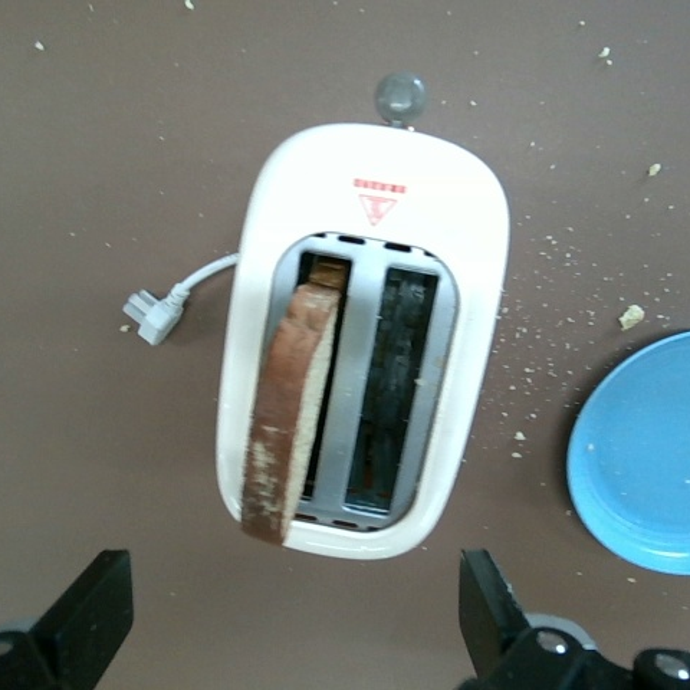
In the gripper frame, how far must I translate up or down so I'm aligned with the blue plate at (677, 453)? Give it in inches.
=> It's 1.6 in down in the gripper's frame.
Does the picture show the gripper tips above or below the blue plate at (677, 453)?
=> In the picture, the gripper tips are below the blue plate at (677, 453).
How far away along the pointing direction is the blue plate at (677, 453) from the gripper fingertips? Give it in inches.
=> The blue plate at (677, 453) is 10.5 in ahead.
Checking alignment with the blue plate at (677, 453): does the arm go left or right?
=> The blue plate at (677, 453)? right.
